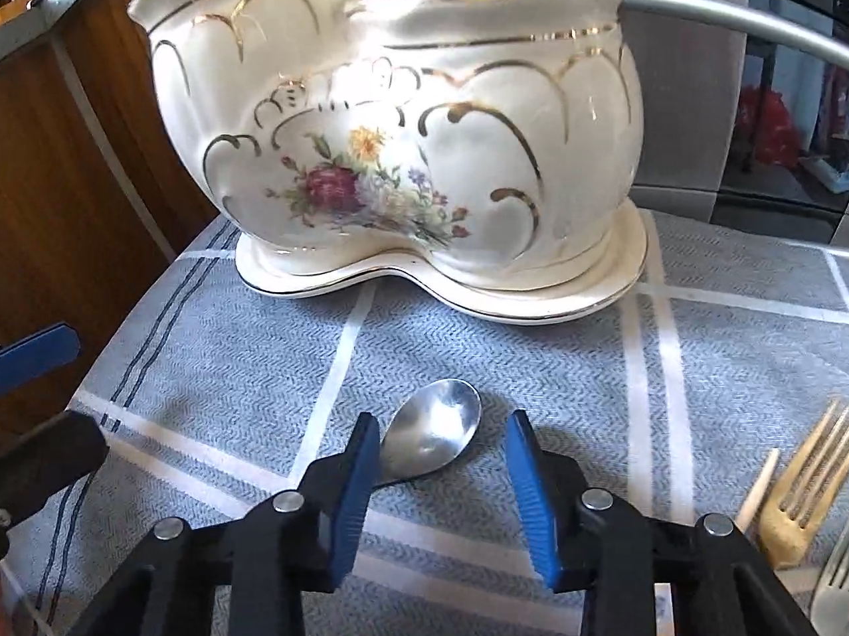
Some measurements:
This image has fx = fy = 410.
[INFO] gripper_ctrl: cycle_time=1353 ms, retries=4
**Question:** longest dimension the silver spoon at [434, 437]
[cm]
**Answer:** 4.5 centimeters.

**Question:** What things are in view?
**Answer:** A floral white ceramic pot on a saucer, a metal spoon, a gold-colored fork, other partly visible utensils, and gripper fingers.

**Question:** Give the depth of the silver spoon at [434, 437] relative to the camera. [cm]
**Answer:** Maybe 12.9 centimeters.

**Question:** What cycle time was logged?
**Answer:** 1353 ms

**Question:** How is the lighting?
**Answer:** It's bright enough to see clearly, with strong glare on the top of the ceramic pot.

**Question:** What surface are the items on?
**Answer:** They are on a table covered with a gray-blue cloth with white stripes.

